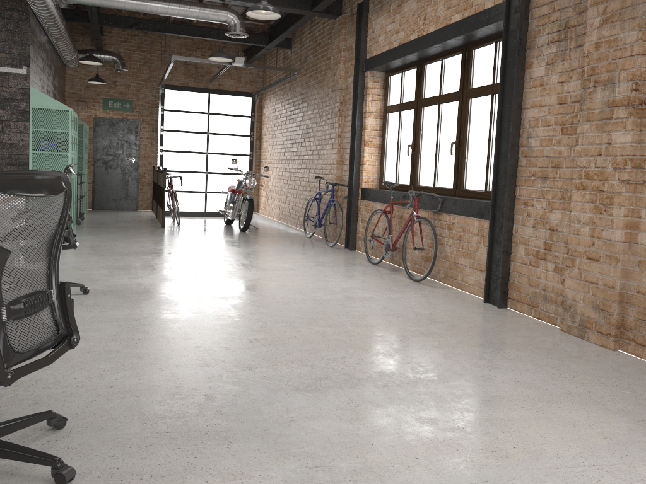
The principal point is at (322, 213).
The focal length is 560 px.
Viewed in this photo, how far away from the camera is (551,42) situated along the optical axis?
4.48 metres

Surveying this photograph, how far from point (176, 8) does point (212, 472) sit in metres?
6.90

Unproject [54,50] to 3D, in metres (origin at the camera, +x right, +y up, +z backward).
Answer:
(-4.95, 3.01, -10.30)

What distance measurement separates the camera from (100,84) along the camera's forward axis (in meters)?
11.6

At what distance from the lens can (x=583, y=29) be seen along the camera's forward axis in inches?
164

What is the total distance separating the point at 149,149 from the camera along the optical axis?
13055 millimetres

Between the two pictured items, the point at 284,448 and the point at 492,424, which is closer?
the point at 284,448

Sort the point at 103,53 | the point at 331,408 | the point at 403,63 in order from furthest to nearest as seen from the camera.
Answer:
the point at 103,53, the point at 403,63, the point at 331,408

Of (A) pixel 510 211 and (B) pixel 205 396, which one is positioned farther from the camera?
(A) pixel 510 211

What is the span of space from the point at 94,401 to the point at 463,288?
3836mm

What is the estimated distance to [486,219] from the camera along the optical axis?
5.21 m

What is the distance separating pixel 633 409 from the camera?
2.83m

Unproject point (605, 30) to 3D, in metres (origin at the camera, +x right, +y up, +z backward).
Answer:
(1.98, 1.28, -3.91)

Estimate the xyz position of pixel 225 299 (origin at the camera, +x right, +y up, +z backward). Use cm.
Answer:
(-83, -73, -476)

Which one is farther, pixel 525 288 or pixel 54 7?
pixel 54 7

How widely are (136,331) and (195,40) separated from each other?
35.4ft

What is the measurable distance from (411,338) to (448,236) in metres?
2.17

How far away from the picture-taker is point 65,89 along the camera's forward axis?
12.3m

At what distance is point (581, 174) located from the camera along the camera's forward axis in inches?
161

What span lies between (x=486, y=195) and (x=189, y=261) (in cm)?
340

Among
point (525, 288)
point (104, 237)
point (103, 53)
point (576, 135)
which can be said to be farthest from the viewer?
point (103, 53)

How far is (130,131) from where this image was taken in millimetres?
12830

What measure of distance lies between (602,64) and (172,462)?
370cm
